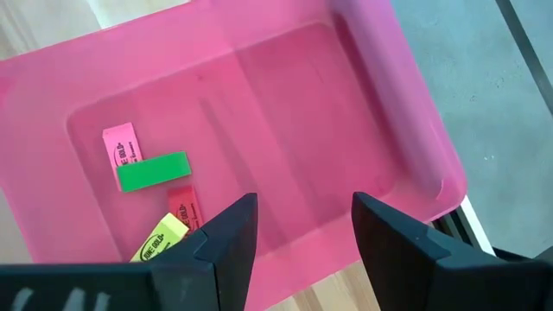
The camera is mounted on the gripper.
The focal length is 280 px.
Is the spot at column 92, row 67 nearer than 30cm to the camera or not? Yes.
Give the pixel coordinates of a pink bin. column 406, row 112
